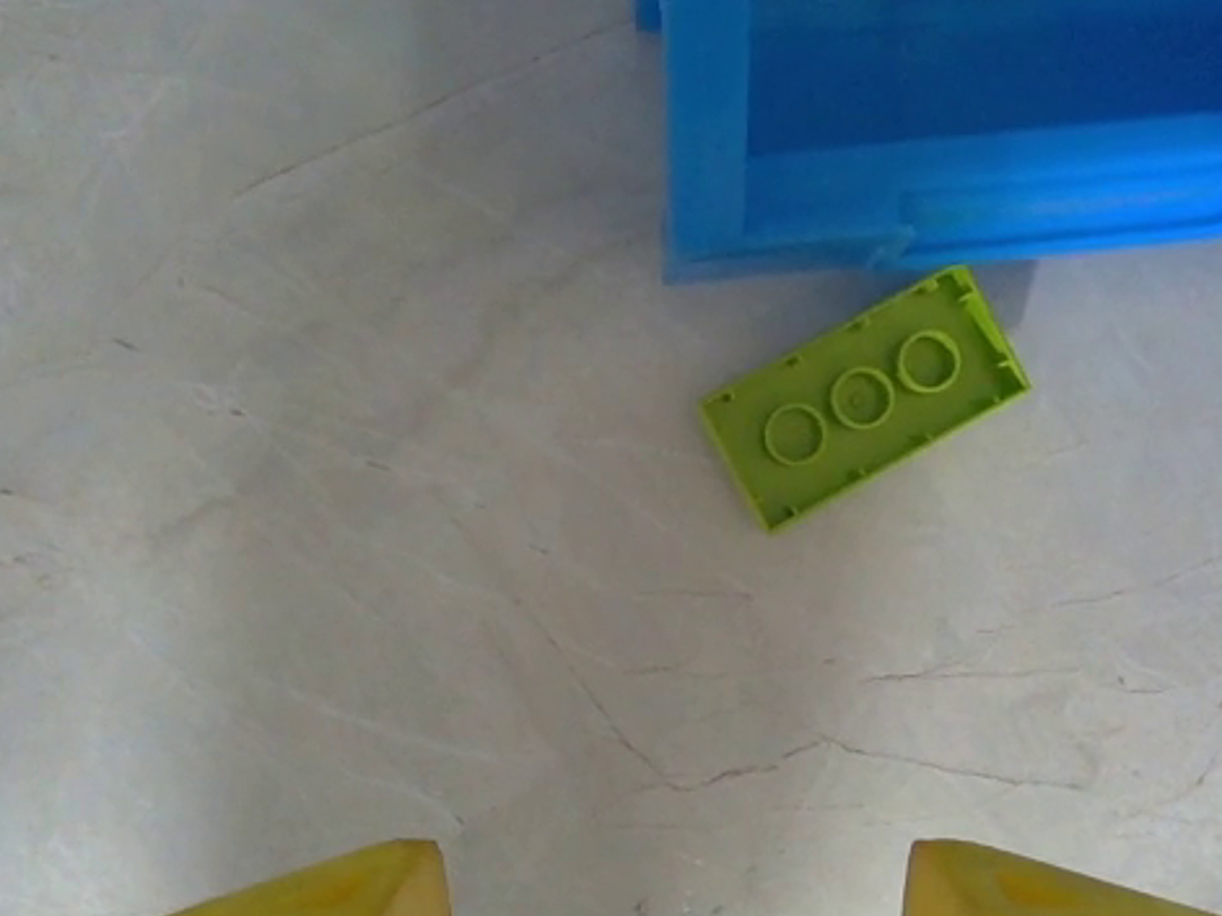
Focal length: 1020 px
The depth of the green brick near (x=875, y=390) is 216 mm.
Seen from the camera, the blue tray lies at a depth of 222 mm.
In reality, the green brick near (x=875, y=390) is 31 mm wide.
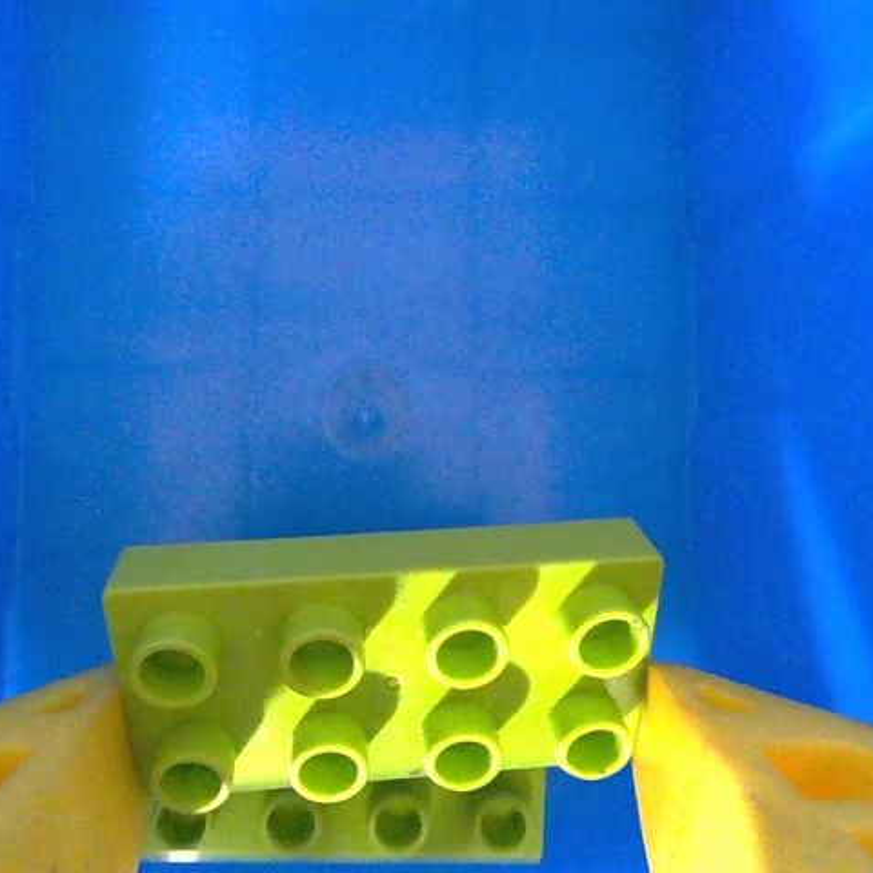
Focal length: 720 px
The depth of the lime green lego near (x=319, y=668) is 82 mm.
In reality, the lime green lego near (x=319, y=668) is 32 mm wide.
